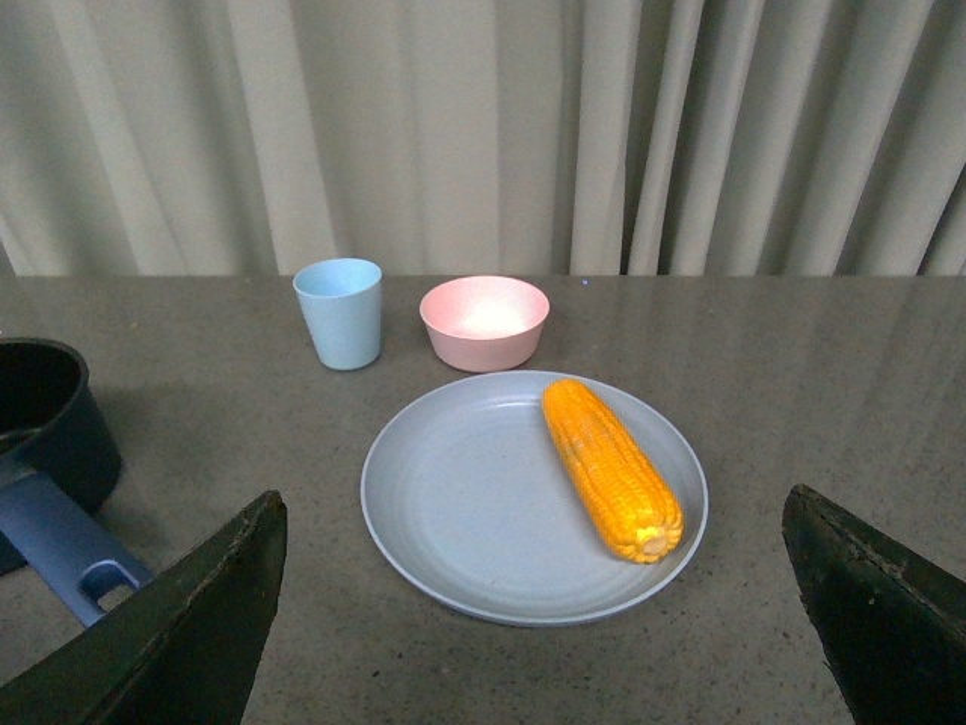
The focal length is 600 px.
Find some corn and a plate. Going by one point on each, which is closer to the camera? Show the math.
Corn: pixel (636, 512), depth ≈ 34.3 cm
Plate: pixel (474, 512), depth ≈ 39.8 cm
Comparison: 34.3 < 39.8
Closer to the camera: corn
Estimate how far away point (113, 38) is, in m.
0.572
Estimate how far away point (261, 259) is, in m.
0.757
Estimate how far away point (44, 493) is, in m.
0.311
